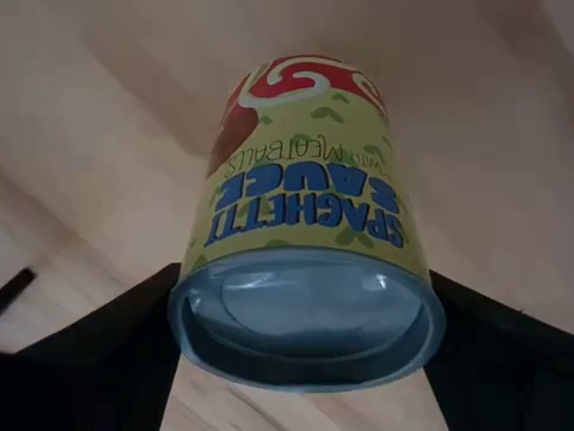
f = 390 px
Operator: Estimate the real-world distance between the point at (298,368) and the side wall at (193,266).
A) 2 cm
B) 5 cm
Robot: B
Operator: Guess how far the side wall at (193,266) is from the lens.
A) 17 cm
B) 8 cm
Robot: B
Operator: Can you estimate how far the point at (481,40) is from the point at (150,386)?
A) 15 cm
B) 10 cm
Robot: A
Operator: What's the range from the camera to the point at (481,40)?
A) 14 cm
B) 8 cm
Robot: A
Operator: Compute the depth of the point at (150,386) in camera coordinates.
A) 2 cm
B) 3 cm
C) 4 cm
D) 8 cm
Robot: D
Operator: is the point at (6,46) nearer to camera compared to the point at (298,368)
A) Yes
B) No
Robot: B
Operator: Given 30 cm, is the point at (556,225) nearer the camera than that?
A) Yes
B) No
Robot: A
